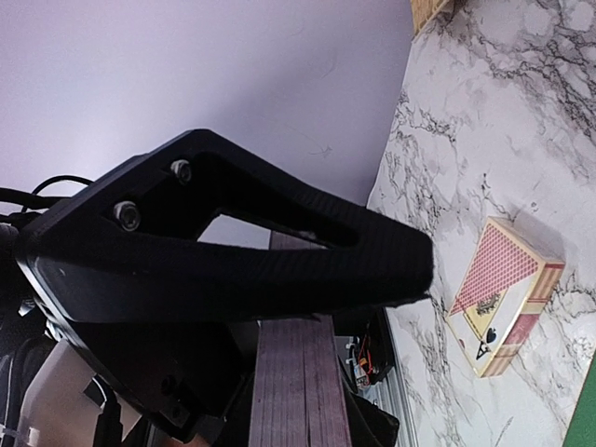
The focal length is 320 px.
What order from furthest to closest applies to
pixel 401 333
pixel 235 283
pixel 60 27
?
pixel 60 27 > pixel 401 333 > pixel 235 283

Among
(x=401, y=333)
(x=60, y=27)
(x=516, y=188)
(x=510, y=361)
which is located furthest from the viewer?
(x=60, y=27)

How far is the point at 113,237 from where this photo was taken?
0.055 metres

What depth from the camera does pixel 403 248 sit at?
0.061m

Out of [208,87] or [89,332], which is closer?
[89,332]

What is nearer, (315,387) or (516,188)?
(315,387)

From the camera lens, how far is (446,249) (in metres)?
0.276

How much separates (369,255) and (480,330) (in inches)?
6.98

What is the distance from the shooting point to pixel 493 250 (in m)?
0.182

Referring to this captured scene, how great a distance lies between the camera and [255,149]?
0.527 m

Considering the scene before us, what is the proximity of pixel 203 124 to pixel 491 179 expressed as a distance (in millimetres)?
428

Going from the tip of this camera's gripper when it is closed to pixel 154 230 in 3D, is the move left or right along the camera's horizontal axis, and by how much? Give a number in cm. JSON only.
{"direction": "left", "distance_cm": 3.4}

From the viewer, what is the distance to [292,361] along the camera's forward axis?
73 mm

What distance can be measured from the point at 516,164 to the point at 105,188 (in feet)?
0.783

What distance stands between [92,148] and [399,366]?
606mm

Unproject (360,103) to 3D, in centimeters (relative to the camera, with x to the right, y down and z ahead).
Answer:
(11.2, -18.7, 48.0)

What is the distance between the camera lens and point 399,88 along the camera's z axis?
1.509 feet

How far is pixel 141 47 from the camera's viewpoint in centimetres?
40.9

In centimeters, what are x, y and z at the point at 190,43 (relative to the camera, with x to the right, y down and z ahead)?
(-15.0, -26.6, 41.4)

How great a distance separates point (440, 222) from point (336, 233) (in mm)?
261

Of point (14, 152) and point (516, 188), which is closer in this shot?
point (516, 188)

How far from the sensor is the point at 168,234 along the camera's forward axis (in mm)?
77

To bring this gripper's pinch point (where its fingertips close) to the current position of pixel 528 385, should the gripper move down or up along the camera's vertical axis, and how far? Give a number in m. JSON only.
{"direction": "down", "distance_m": 0.050}

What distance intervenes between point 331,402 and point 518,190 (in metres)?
0.202

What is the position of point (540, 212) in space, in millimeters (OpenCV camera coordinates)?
(158, -5, 160)

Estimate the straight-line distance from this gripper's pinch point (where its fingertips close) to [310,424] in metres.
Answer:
0.036

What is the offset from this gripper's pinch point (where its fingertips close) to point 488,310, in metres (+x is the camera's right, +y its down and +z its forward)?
(0.128, 0.006, 0.082)
